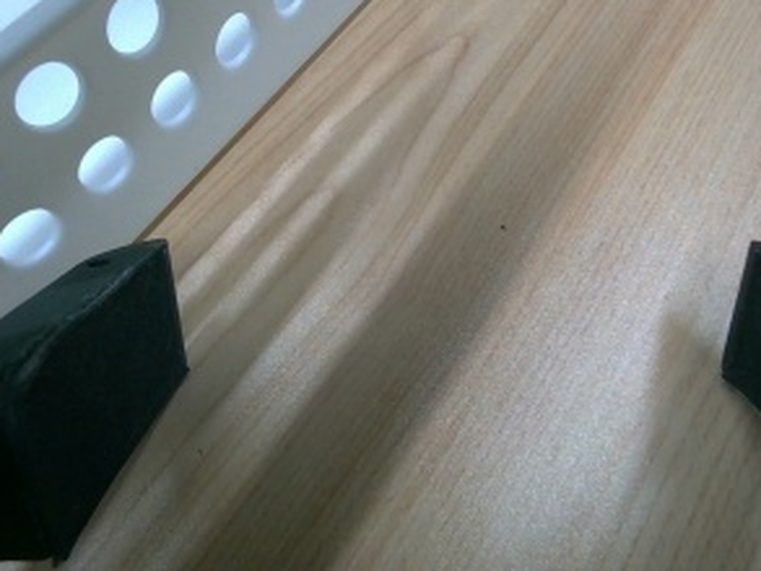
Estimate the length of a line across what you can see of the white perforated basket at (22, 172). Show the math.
Physical size: about 4.0 cm
Opposite edges: (6, 29), (156, 211)
Size in pixels = sqrt((156 - 6)^2 + (211 - 29)^2) = 236 px
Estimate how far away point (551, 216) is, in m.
0.109
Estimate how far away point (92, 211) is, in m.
0.100
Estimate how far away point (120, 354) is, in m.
0.068
